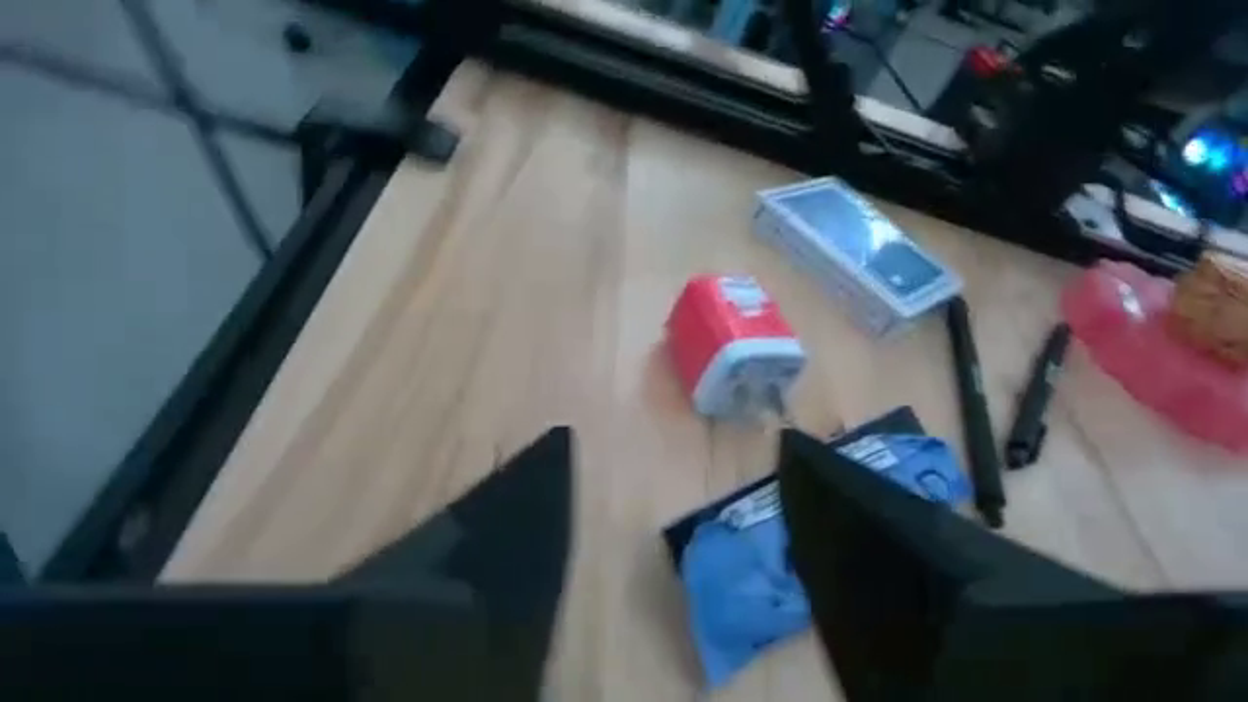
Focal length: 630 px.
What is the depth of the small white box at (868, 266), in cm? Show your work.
True span: about 9.0 cm
Edge pixels: (773, 189), (924, 312)
Apparent span = sqrt((924 - 773)^2 + (312 - 189)^2) = 195 px
Distance = focal length * true span / apparent span = 630 * 9.0 / 195 = 29.1 cm
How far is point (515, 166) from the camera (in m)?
0.280
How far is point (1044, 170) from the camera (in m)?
0.372
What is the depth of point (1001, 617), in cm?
5.3
